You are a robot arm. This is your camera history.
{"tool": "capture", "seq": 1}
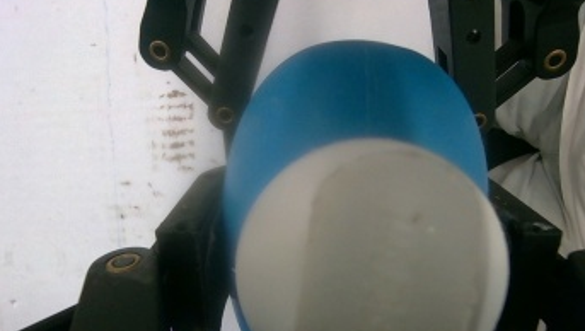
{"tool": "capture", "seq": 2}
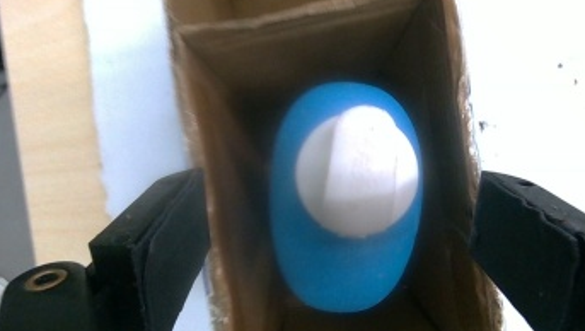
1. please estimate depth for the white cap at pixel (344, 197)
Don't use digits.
nine centimetres
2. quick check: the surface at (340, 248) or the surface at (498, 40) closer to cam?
the surface at (340, 248)
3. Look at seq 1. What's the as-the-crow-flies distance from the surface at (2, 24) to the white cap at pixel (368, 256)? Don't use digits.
forty-two centimetres
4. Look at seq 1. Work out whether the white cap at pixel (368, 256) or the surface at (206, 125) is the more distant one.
the surface at (206, 125)
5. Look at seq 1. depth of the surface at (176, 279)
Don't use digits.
seven centimetres
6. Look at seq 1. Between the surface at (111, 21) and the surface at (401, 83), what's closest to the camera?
the surface at (401, 83)
